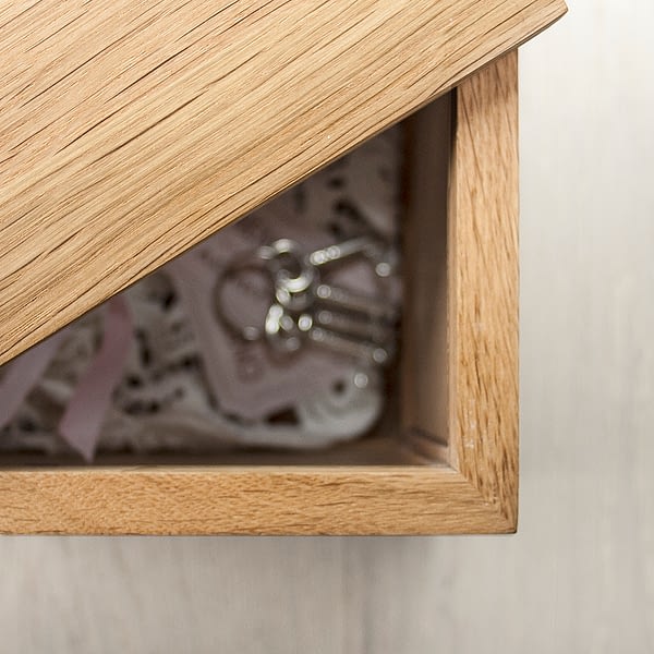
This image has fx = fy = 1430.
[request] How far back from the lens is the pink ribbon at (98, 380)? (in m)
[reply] 0.408 m
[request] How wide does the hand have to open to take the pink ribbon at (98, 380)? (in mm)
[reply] 9 mm
